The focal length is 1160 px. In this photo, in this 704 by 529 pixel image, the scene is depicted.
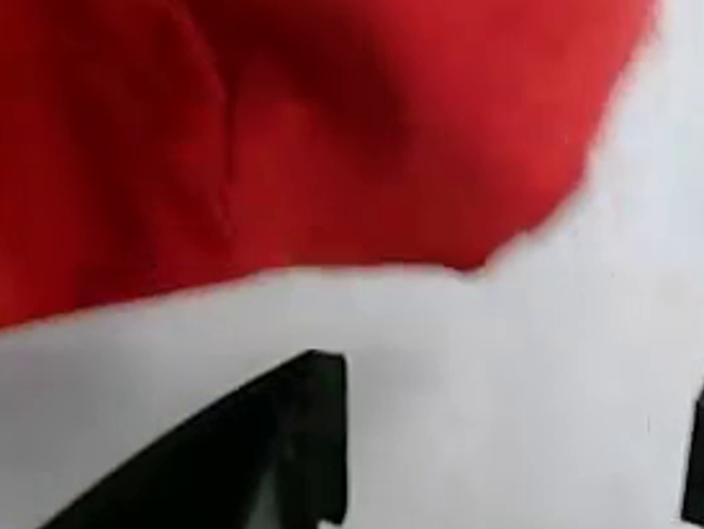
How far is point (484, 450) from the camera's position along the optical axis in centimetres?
17.6

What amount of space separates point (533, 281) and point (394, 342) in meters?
0.022

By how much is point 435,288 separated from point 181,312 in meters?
0.038

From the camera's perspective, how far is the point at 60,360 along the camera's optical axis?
0.582 feet

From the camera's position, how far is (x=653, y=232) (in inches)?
6.34

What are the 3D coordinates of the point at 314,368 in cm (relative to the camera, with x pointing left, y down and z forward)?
(0.4, 1.1, 12.7)

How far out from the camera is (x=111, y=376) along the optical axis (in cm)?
17.8

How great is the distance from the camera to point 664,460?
0.569ft

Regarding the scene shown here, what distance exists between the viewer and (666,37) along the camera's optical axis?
0.151m

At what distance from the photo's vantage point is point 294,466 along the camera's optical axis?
0.119 m

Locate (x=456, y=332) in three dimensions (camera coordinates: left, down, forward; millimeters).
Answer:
(-15, 10, 169)

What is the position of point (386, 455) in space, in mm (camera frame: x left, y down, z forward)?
(-5, 29, 178)

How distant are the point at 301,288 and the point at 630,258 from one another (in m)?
0.047

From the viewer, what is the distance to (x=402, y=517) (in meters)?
0.181

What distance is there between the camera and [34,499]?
18.7 cm
